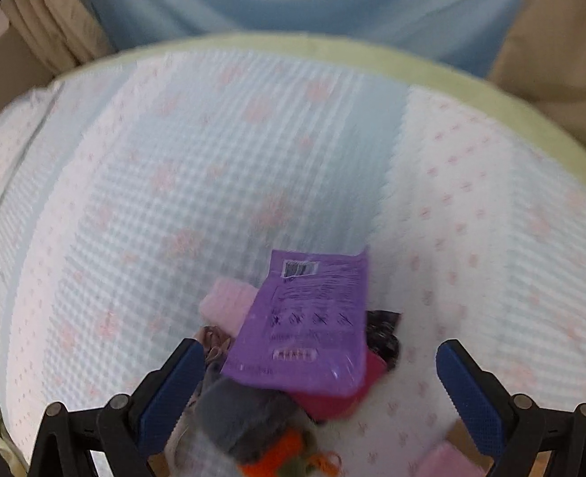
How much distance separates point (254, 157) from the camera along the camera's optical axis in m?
0.324

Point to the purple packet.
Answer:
[305,325]

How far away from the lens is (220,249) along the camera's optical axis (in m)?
0.290

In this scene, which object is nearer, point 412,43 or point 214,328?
point 214,328

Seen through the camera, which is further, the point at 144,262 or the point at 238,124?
the point at 238,124

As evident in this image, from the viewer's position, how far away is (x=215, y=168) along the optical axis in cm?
32.6

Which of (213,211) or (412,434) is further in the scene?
(213,211)

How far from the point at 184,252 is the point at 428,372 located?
291 millimetres

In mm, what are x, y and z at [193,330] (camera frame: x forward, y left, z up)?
(265, 107, -94)

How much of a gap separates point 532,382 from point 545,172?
30.6 centimetres

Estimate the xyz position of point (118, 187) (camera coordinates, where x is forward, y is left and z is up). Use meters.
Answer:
(0.341, 0.257, 0.080)

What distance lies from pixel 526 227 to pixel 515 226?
0.067 feet

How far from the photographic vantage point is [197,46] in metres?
0.445

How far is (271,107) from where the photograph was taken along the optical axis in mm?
350

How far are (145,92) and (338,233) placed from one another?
44.8 centimetres

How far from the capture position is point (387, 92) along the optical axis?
1.120 feet

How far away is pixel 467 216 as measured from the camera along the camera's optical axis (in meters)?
0.271

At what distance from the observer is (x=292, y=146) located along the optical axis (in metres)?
0.324
